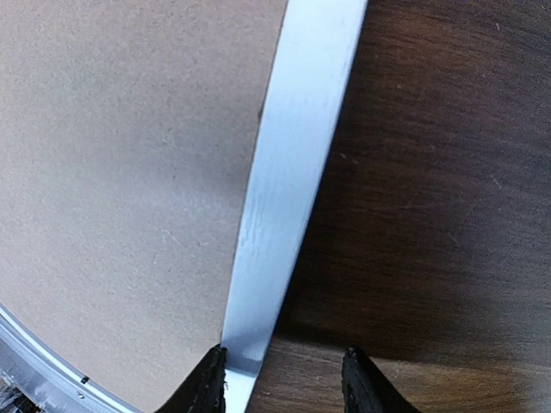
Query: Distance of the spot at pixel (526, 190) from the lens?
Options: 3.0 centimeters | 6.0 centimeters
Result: 6.0 centimeters
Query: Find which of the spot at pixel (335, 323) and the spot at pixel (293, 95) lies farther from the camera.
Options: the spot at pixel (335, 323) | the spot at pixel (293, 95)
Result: the spot at pixel (335, 323)
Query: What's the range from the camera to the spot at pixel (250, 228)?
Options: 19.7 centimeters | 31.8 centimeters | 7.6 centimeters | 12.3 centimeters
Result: 7.6 centimeters
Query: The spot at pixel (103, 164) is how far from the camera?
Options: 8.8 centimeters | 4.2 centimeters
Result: 8.8 centimeters
